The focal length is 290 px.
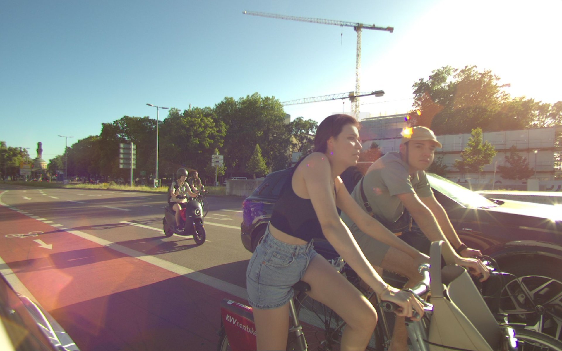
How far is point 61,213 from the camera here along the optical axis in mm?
12250

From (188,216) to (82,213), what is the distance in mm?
8373

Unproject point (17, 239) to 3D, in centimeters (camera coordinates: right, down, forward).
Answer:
(-620, 152, 698)

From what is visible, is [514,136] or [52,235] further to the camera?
[514,136]

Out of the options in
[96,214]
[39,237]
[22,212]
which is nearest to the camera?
[39,237]

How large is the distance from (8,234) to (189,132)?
60028 mm

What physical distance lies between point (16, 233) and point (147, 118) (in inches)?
3089

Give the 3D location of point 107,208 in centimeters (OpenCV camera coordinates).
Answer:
(-794, 157, 1371)

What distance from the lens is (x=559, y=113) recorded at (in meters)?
50.9

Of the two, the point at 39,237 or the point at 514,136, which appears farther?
the point at 514,136

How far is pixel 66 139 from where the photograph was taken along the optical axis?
164 feet

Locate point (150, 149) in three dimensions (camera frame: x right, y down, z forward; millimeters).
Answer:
(-32954, -6448, 76013)

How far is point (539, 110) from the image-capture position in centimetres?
5667

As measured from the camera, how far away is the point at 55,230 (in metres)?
8.21

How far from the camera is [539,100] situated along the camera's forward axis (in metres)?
54.6

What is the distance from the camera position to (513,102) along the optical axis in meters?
55.8

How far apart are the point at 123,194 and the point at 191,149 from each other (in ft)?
131

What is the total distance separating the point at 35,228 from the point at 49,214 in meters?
3.92

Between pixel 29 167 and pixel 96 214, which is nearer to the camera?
pixel 96 214

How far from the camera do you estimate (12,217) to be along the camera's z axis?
36.4ft

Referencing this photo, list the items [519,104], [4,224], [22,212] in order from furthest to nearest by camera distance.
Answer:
[519,104] > [22,212] > [4,224]

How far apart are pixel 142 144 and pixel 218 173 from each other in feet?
140

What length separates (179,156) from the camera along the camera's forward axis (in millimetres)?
61961
